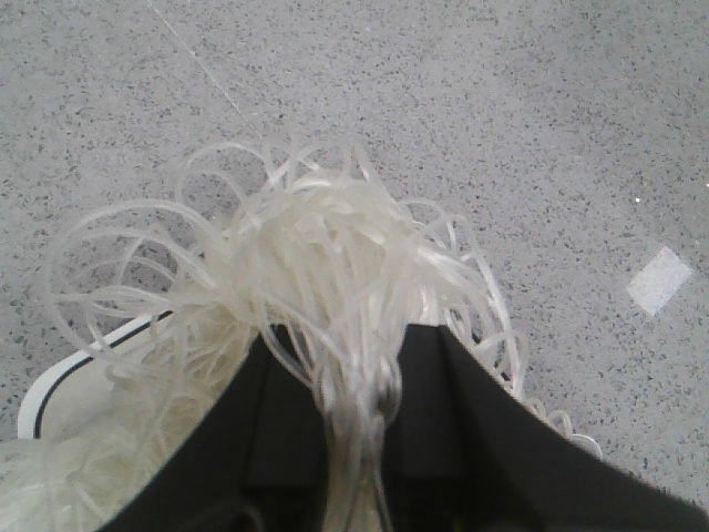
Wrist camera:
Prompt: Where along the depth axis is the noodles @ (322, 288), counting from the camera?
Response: Roughly 11.1 cm

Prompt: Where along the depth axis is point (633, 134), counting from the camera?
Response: Roughly 30.8 cm

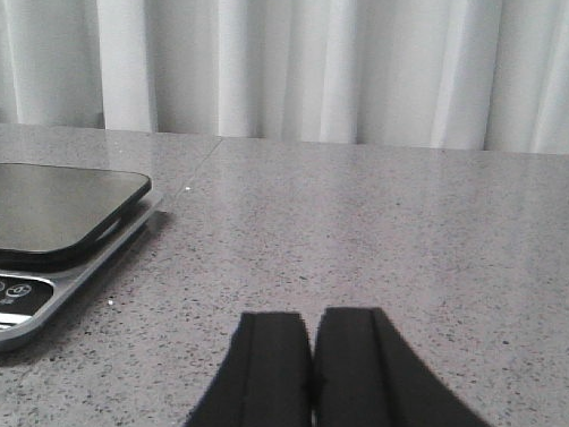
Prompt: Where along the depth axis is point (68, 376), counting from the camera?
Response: Roughly 27.0 cm

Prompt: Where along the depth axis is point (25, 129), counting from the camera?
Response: Roughly 70.5 cm

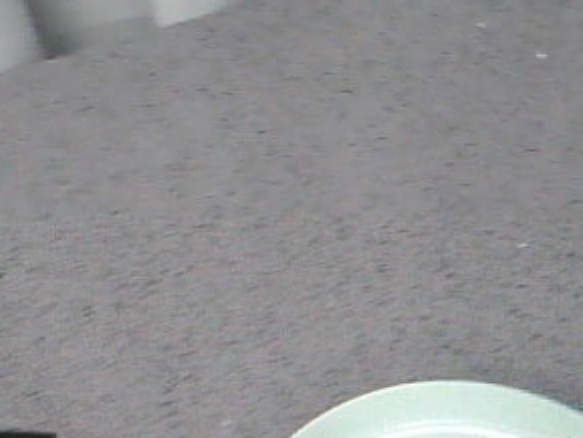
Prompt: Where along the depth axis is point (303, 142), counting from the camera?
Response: Roughly 49.3 cm

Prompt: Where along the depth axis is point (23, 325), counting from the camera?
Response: Roughly 43.7 cm

